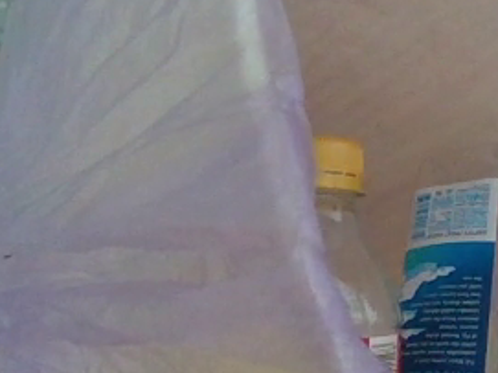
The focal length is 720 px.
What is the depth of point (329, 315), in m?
0.07
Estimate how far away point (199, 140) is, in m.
0.07
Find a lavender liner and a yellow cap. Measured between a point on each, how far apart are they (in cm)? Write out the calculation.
Lavender liner: at (169, 274), depth ≈ 7.6 cm
Yellow cap: at (339, 166), depth ≈ 24.3 cm
Offset across the image ≈ 2.3 cm
Depth offset = 24.3 − 7.6 = 16.7 cm
Total distance = √(offset across the image² + depth offset²) = √(2.3² + 16.7²) = 16.9 cm
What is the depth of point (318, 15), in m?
0.29
